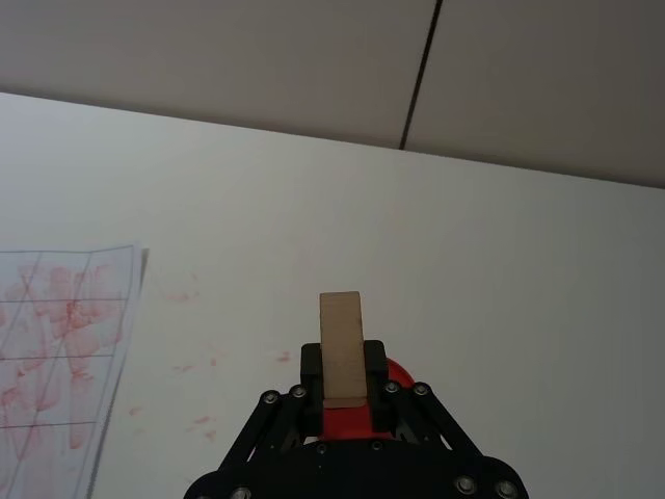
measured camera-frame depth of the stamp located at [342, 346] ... 17 cm.
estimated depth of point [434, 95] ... 33 cm.
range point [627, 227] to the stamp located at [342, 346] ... 28 cm.
